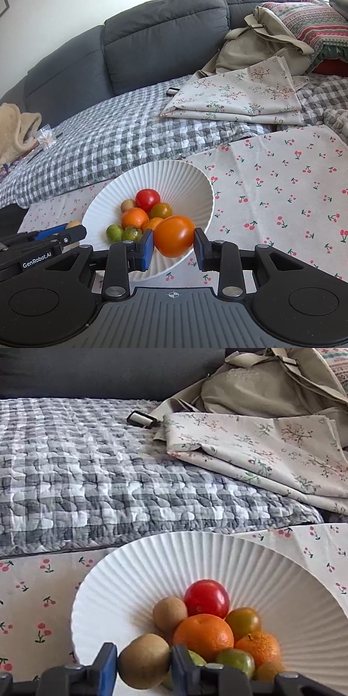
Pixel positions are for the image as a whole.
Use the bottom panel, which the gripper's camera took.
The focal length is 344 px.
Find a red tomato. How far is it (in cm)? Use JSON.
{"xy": [206, 598], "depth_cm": 25.7}
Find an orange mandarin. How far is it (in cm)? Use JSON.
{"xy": [204, 635], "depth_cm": 22.6}
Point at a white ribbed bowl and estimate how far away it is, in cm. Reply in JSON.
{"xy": [301, 583], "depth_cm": 28.2}
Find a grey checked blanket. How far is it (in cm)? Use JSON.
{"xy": [10, 490], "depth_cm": 33.1}
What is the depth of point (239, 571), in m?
0.301
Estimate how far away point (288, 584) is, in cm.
28.6
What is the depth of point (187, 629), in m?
0.233
